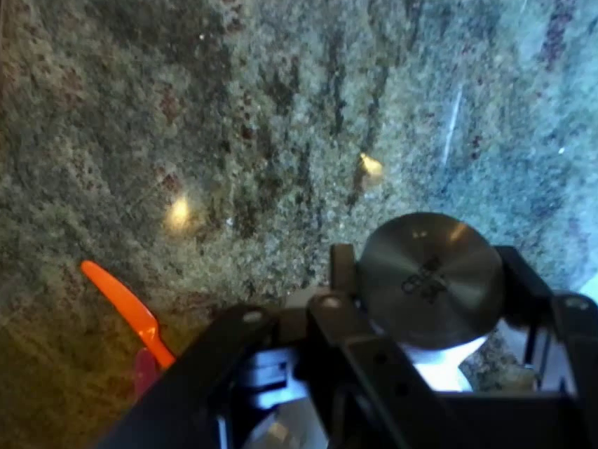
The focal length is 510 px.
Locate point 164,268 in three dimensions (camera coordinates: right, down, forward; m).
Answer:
(-0.099, 0.032, 0.384)

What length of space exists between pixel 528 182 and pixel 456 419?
0.238 metres

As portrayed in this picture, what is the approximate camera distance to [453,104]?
0.271 meters

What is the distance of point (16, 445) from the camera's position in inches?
22.30

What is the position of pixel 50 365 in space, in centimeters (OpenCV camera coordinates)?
(-22.4, 12.8, 47.9)

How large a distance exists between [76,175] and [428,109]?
0.238 metres

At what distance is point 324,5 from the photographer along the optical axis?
0.859 feet

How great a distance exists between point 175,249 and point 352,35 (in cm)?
19.5

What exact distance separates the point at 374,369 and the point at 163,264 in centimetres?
31.0

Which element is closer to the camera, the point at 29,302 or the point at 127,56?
the point at 127,56

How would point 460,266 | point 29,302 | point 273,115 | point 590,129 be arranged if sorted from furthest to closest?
point 29,302
point 273,115
point 590,129
point 460,266

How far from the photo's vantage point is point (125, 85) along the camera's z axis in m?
0.314

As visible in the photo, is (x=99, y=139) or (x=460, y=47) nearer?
(x=460, y=47)

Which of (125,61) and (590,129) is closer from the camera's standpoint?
(590,129)

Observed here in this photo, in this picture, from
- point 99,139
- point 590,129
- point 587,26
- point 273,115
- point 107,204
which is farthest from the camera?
point 107,204

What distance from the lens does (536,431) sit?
0.281 ft

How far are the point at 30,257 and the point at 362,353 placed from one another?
384mm

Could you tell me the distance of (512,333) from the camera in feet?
0.466

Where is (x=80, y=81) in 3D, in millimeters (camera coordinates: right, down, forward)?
(-132, -87, 320)

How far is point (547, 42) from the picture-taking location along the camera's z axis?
0.245m

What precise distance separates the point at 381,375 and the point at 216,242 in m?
0.278

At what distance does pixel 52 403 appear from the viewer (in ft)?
1.672

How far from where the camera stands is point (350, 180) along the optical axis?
310 mm
